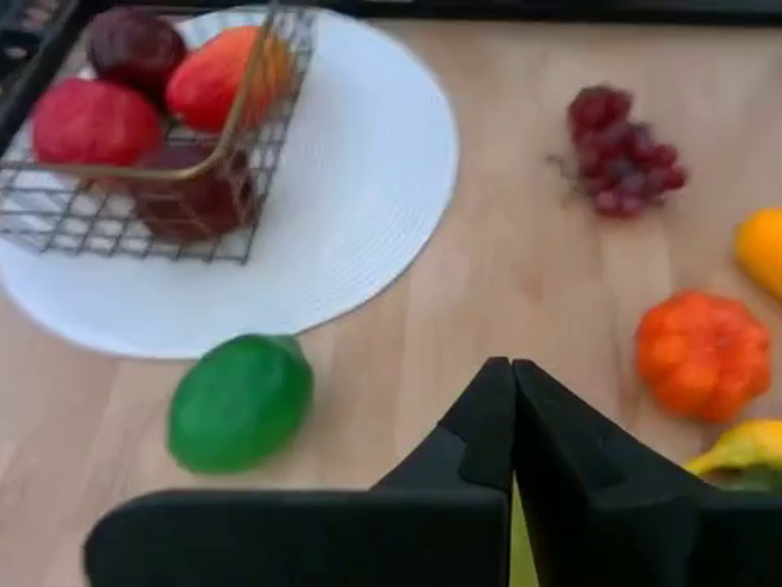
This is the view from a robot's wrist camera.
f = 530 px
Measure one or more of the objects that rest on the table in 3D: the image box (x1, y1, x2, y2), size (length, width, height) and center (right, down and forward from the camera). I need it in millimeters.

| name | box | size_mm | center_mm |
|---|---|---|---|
| orange pumpkin | [637, 290, 771, 422] | [68, 65, 59] | [176, 43, 293] |
| red grape bunch | [567, 85, 688, 217] | [99, 63, 47] | [167, -105, 383] |

